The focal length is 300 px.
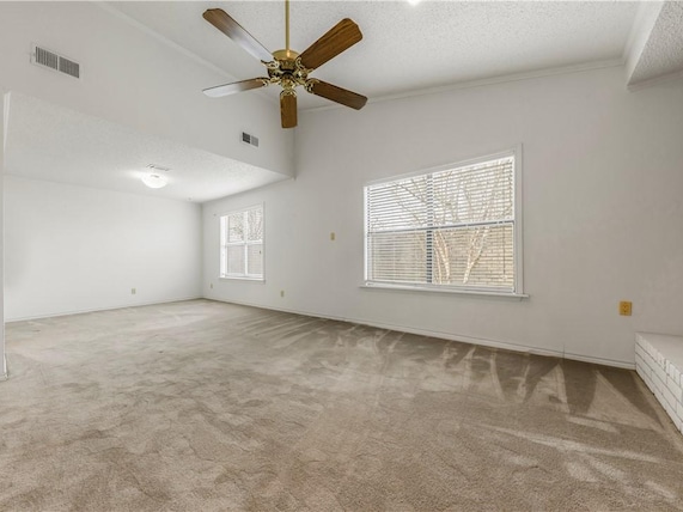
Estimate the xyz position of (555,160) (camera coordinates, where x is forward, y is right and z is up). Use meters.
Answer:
(2.91, 2.05, 0.91)

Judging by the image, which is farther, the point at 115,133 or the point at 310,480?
the point at 115,133

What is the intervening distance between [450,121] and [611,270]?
7.18ft

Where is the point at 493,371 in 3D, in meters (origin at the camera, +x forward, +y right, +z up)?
(2.55, 1.28, -0.97)

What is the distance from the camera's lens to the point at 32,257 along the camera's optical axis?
4.81m

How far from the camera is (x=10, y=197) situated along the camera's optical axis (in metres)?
4.61

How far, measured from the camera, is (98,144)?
11.4 ft

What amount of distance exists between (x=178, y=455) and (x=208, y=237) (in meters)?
6.30

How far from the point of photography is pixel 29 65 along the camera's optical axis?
8.10 feet

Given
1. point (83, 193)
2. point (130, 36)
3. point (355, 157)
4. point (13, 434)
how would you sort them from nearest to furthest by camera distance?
point (13, 434) < point (130, 36) < point (355, 157) < point (83, 193)

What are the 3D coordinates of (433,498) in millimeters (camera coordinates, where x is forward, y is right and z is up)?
(1206, 366, -967)

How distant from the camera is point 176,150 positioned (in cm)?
367

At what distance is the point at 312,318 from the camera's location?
4701mm

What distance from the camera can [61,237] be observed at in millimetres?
5126

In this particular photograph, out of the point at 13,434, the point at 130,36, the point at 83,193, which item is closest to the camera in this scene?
the point at 13,434

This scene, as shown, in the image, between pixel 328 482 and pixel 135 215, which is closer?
pixel 328 482

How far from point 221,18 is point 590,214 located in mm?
3302

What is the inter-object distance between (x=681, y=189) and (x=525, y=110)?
1412mm

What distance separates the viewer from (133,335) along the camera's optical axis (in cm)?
370

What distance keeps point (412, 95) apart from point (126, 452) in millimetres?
4234

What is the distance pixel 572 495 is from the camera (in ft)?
4.03

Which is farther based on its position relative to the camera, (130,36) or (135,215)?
(135,215)

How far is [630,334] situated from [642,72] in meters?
2.16
